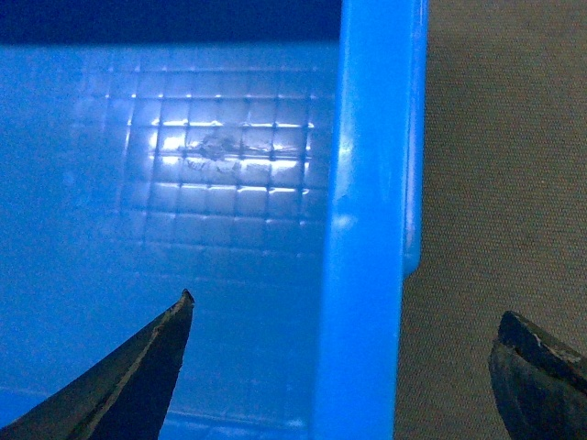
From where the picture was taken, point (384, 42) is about 7.7 centimetres away.
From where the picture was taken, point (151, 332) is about 8.3 centimetres away.
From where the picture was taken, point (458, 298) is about 22.4 centimetres away.
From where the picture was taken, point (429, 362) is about 22.0 centimetres away.
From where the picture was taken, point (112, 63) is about 27.4 centimetres away.
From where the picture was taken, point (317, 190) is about 23.6 centimetres away.
